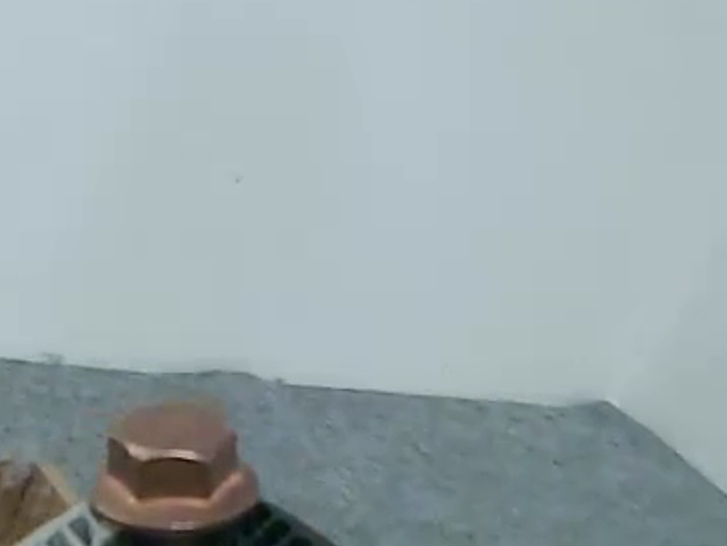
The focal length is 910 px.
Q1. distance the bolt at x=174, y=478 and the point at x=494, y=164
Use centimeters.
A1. 57.6 cm

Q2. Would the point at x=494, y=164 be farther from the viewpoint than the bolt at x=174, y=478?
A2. yes

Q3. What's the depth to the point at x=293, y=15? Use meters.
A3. 0.531 m

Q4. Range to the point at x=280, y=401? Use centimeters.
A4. 58.5 cm

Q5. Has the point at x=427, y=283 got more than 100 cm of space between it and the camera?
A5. no

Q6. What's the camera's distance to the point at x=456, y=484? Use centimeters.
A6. 57.8 cm

